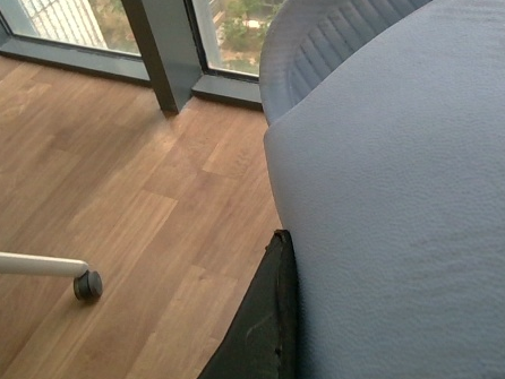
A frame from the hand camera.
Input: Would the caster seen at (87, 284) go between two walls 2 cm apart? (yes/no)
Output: no
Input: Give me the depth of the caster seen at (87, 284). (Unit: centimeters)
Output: approximately 85 cm
